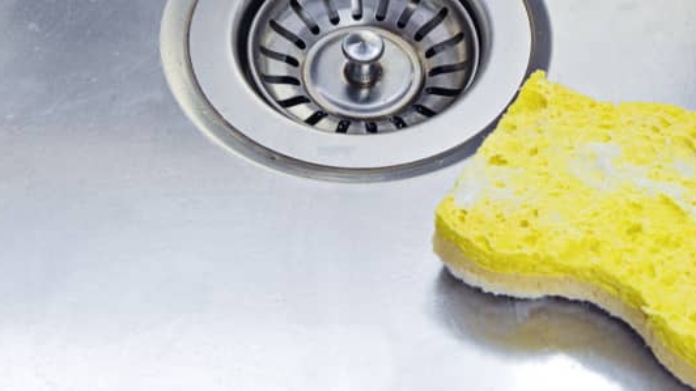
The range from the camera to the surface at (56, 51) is 0.66 m.
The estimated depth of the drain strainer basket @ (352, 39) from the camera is 0.67 m.
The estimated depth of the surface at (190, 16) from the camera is 0.67 m.
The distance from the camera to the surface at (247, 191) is 0.62 m.
